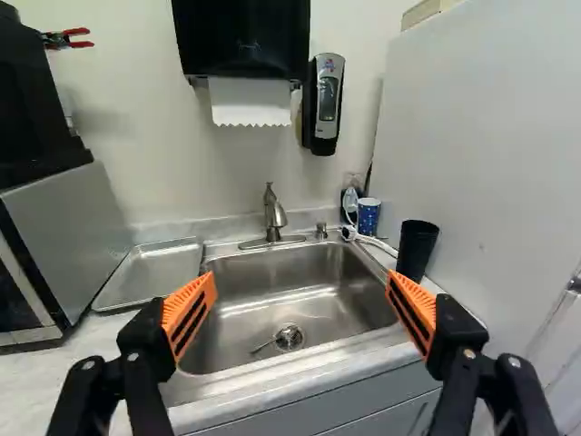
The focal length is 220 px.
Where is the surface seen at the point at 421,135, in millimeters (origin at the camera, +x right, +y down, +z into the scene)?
(352, -260, 618)

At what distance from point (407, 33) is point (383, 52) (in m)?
0.13

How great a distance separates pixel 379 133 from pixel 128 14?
820mm

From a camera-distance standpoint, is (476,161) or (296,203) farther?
(296,203)

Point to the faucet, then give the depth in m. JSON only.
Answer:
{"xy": [273, 217], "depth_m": 0.589}

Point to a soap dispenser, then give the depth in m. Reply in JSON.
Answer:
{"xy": [326, 104], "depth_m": 0.696}

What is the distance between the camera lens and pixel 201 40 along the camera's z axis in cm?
45.3

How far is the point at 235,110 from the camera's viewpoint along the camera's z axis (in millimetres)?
550

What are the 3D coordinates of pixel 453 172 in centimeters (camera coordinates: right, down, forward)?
(38.3, -13.5, 53.4)

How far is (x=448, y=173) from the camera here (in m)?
0.55

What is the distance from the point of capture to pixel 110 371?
102 millimetres

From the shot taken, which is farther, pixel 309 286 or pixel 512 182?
pixel 309 286

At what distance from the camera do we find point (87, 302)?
49.3 cm

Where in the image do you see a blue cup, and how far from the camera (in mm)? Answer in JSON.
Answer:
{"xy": [368, 217], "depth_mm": 826}

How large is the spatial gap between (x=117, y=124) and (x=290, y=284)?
772 millimetres

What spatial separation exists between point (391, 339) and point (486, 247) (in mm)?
291

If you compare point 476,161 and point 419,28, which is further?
point 419,28

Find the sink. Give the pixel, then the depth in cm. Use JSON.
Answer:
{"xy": [282, 341], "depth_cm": 69.9}

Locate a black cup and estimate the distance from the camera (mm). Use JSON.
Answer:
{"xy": [418, 250], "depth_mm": 568}

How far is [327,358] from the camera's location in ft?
1.41

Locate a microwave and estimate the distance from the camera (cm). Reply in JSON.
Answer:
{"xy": [68, 240], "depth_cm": 44.1}

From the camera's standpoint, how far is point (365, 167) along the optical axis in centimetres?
93.3

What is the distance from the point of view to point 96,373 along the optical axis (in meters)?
0.10
